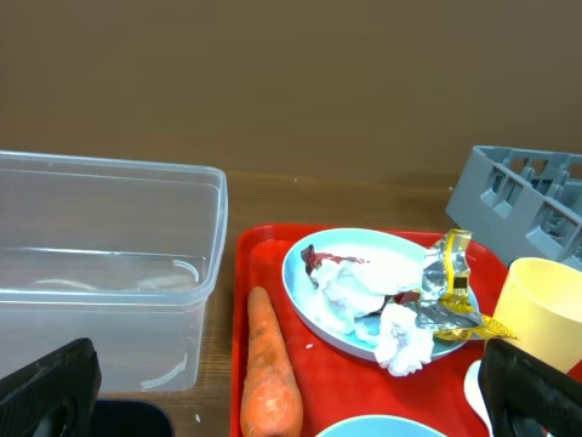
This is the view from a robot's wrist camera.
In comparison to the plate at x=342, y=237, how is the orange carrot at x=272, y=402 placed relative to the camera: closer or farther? Closer
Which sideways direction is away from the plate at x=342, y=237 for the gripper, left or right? Left
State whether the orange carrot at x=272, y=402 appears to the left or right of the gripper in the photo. Left
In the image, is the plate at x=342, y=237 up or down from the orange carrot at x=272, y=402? Up
